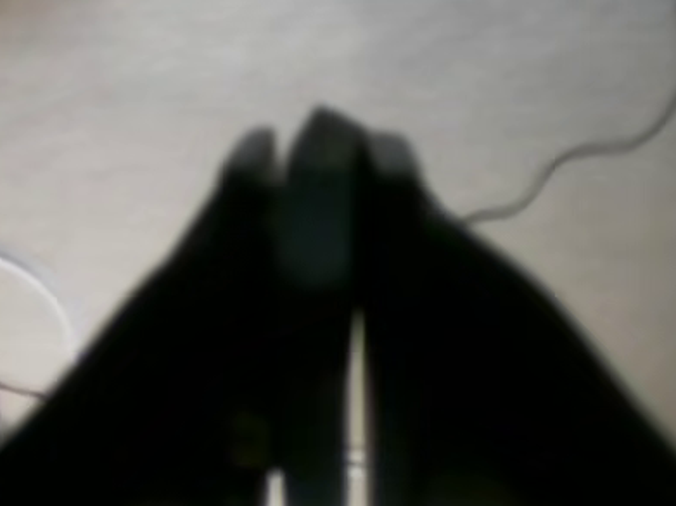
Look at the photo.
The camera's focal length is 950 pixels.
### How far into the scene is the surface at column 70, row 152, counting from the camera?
34.0 centimeters from the camera.

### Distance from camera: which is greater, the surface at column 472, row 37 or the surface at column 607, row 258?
I think the surface at column 607, row 258.

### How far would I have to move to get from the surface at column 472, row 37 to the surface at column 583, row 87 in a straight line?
It's about 4.9 centimeters.

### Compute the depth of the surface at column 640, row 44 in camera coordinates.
Roughly 34.3 centimeters from the viewpoint.

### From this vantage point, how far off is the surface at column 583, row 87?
I'd estimate 35.0 centimeters.

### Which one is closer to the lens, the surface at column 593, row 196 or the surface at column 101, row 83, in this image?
the surface at column 101, row 83

